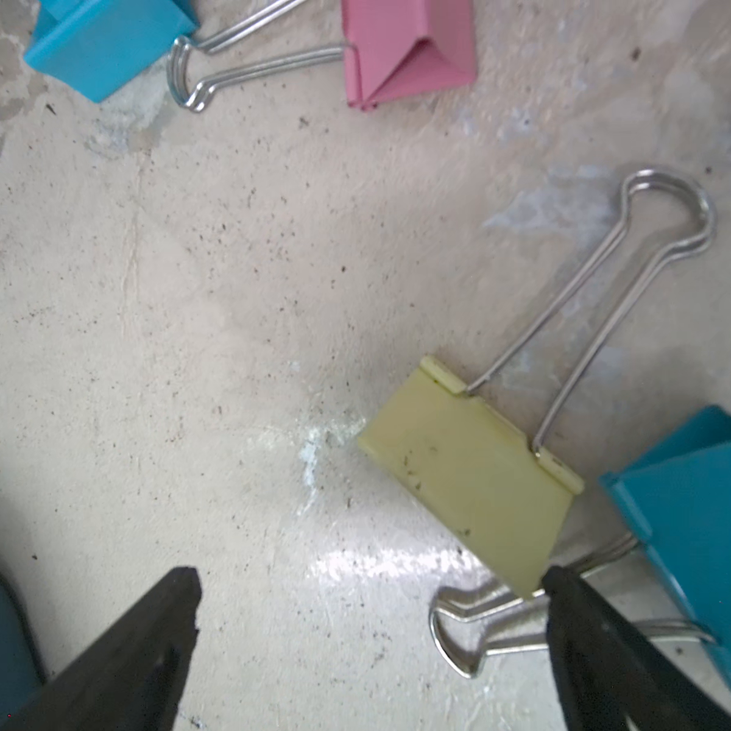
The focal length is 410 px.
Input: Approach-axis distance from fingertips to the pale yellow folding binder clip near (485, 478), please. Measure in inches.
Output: Approx. 0.6 in
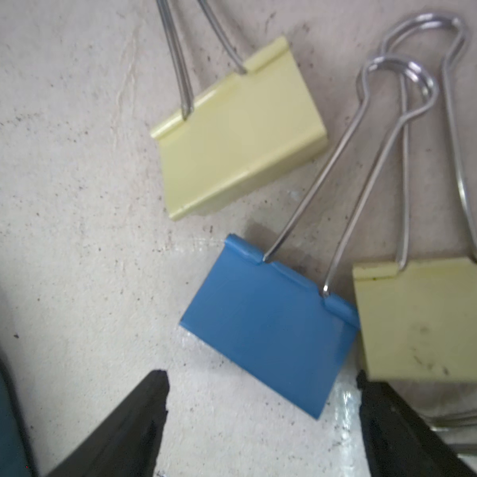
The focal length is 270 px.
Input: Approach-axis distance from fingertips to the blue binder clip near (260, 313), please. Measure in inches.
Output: Approx. 0.3 in
